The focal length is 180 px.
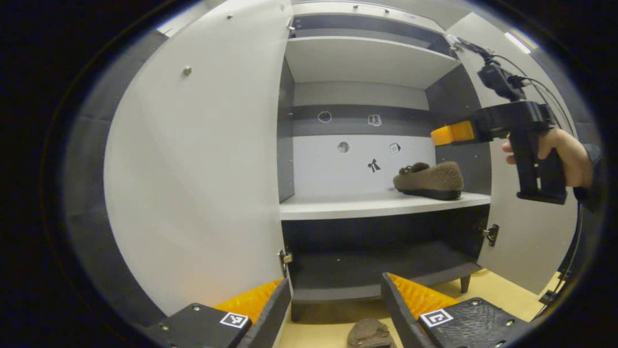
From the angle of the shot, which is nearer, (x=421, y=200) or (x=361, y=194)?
(x=421, y=200)

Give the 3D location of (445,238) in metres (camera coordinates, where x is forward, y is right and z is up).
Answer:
(0.418, 0.431, -0.229)

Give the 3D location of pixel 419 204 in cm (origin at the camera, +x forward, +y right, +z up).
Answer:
(26.8, 19.2, -5.9)

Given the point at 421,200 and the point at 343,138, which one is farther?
the point at 343,138

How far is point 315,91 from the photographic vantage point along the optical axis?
1.813ft

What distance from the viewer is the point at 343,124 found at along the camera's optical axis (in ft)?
1.788

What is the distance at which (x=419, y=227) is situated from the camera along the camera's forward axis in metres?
0.484

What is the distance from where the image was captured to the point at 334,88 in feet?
1.803

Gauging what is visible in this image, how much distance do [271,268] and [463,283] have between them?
0.477 metres

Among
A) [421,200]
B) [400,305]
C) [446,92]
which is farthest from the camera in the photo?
[446,92]

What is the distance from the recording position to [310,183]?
0.548m

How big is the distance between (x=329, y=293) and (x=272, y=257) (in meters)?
0.162

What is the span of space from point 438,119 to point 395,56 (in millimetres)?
284

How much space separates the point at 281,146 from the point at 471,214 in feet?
1.730

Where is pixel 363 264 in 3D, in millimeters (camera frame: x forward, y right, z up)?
(382, 131, -254)

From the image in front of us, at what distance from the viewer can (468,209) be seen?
336 mm

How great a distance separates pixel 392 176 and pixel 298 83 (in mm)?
476

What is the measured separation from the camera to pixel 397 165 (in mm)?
532

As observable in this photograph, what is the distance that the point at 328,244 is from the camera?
1.655ft

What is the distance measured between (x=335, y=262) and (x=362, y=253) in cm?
9.0

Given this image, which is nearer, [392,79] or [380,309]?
[380,309]

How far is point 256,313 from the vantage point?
0.264 feet

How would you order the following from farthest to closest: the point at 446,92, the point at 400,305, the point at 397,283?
the point at 446,92, the point at 397,283, the point at 400,305
